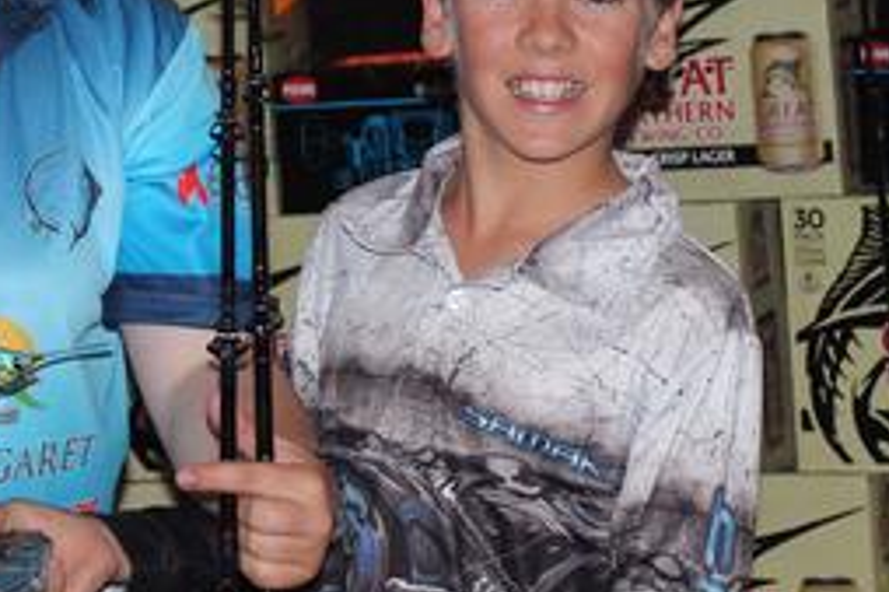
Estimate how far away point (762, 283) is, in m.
4.199
